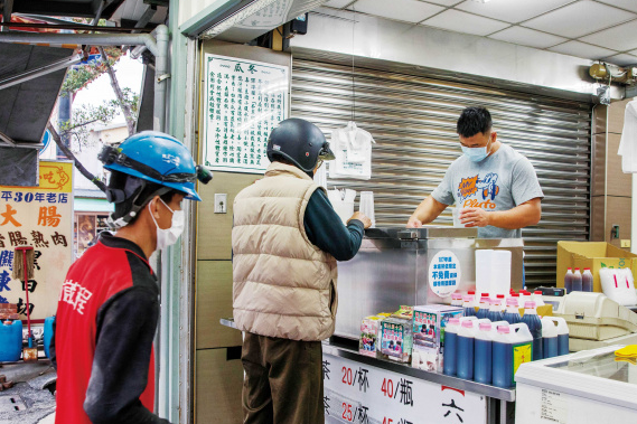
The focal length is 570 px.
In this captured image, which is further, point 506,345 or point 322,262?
point 322,262

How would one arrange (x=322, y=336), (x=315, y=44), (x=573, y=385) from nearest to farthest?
(x=573, y=385), (x=322, y=336), (x=315, y=44)

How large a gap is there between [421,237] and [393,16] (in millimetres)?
3429

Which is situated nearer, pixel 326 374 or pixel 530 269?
pixel 326 374

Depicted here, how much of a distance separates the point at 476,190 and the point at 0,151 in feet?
21.6

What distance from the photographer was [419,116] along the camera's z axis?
5.89 metres

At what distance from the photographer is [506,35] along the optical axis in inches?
238

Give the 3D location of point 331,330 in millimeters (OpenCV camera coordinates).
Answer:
(62, 545, 2591)

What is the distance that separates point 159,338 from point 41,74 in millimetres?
3324

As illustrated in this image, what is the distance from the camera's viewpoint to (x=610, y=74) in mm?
6729

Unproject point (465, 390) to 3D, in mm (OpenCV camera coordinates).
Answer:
(594, 726, 2275)

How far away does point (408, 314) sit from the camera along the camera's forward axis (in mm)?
2649

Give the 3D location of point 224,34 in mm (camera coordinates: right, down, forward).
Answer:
(-648, -1223, 3992)

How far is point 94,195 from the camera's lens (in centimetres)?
2326

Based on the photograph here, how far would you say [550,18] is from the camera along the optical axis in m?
5.52

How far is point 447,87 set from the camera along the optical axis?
19.9 ft

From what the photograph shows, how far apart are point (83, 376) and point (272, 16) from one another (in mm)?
2658

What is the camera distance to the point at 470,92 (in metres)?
6.22

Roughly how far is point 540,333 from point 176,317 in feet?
8.28

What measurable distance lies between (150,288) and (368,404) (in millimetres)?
1724

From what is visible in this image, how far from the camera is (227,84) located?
4.16 m

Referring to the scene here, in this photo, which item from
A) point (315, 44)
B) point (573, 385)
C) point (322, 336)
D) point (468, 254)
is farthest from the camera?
point (315, 44)

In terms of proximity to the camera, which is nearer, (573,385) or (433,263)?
(573,385)
